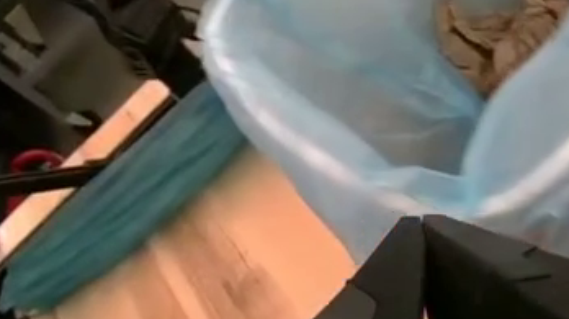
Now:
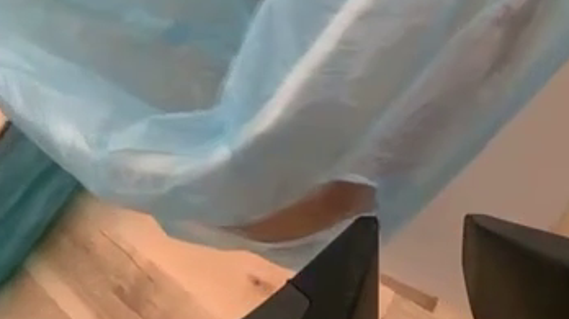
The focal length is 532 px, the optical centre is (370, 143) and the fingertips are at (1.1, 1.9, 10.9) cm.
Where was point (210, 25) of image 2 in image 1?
[397, 67]
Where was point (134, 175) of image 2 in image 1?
[384, 208]
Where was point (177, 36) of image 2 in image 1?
[369, 73]
